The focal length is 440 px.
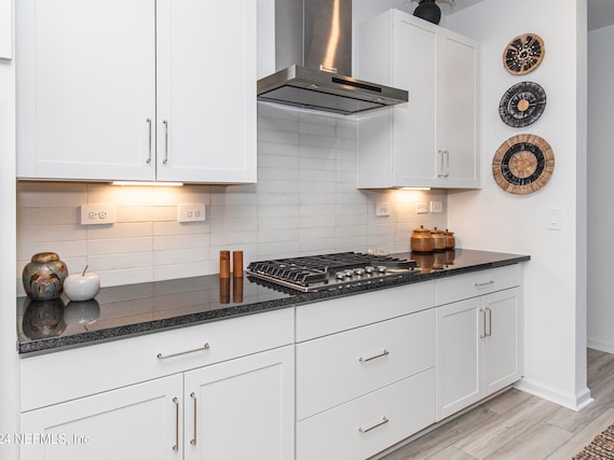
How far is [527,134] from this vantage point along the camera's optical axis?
2899 millimetres

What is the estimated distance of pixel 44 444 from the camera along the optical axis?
127cm

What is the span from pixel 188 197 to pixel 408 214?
5.40 ft

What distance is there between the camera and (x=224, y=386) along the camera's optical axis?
158cm

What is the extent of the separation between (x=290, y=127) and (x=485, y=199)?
159 centimetres

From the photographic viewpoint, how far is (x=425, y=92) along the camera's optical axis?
272 centimetres

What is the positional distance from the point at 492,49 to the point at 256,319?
264 cm

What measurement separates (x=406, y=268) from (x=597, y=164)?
263 centimetres

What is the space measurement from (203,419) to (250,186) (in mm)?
1198

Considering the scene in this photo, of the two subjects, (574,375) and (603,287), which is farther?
(603,287)

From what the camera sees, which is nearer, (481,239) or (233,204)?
(233,204)

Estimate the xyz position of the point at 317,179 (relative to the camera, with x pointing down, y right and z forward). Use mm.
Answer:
(-304, 65, 2614)

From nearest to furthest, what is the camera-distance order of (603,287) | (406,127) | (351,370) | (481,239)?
(351,370)
(406,127)
(481,239)
(603,287)

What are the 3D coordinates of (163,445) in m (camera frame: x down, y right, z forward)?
(0.72, -0.48, 1.46)

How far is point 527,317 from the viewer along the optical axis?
9.62ft

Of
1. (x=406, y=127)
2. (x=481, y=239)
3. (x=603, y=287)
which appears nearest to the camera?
(x=406, y=127)

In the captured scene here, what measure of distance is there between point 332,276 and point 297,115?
39.5 inches

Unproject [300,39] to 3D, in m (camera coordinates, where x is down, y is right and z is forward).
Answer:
(-0.99, -0.03, 2.26)

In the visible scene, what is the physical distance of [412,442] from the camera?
233 centimetres

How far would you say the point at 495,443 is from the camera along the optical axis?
231cm

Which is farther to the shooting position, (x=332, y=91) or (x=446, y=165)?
(x=446, y=165)

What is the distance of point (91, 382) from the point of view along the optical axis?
133cm

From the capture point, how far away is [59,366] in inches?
50.4
